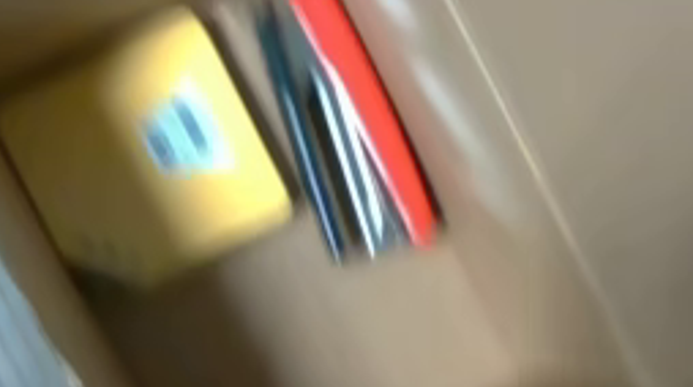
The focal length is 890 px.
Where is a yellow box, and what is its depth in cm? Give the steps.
Position in the image: (129, 134)
Endpoints: (92, 61), (195, 263)
Apparent size = √((195 − 92)² + (263 − 61)²) = 227 px
Physical size ≈ 7.8 cm
Depth = focal length × physical size ÷ apparent size = 890 × 7.8 ÷ 227 = 30.6 cm
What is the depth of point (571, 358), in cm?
28.0
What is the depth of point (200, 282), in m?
0.320
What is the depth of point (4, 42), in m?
0.264
